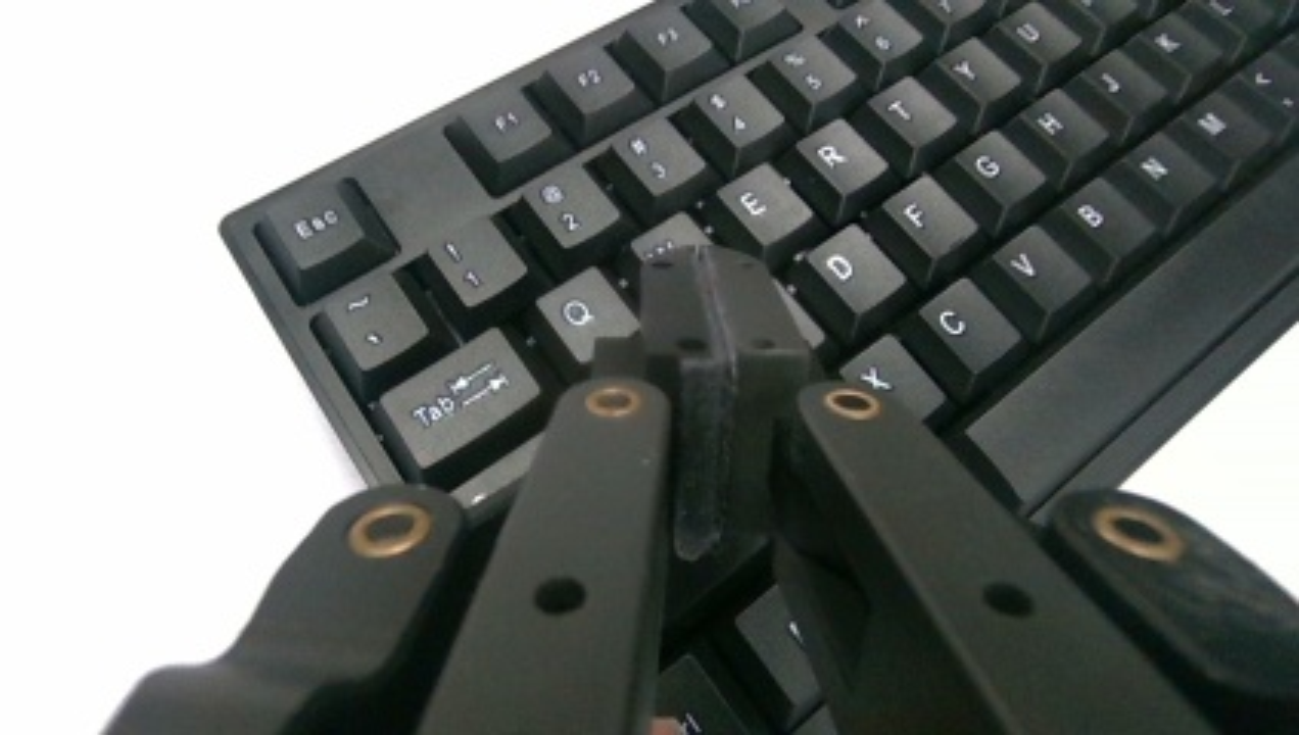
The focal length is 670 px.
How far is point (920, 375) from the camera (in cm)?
10.8
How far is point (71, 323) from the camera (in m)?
0.125
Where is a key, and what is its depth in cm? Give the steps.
Location: (323, 234)
Edge pixels: (272, 263), (368, 209)
Apparent span = sqrt((368 - 272)^2 + (263 - 209)^2) = 110 px
Physical span: about 1.8 cm
Distance from the camera = focal length * physical span / apparent span = 670 * 1.8 / 110 = 11.0 cm
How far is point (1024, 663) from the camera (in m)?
0.047
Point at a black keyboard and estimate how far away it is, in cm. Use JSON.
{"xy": [1000, 169], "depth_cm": 12.3}
